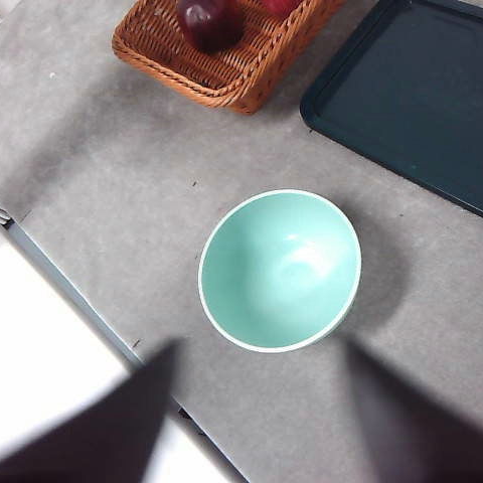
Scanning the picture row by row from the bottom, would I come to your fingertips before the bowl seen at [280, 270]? Yes.
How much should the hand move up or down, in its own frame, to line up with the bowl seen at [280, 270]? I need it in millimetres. You'd move 82 mm down.
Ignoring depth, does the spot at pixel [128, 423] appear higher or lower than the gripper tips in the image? In the image, the spot at pixel [128, 423] appears lower than the gripper tips.
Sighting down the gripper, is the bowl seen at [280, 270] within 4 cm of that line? No
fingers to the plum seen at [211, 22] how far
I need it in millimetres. The plum seen at [211, 22] is 403 mm away.
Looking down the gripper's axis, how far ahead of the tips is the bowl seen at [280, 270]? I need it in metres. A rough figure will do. 0.23 m along the approach axis.
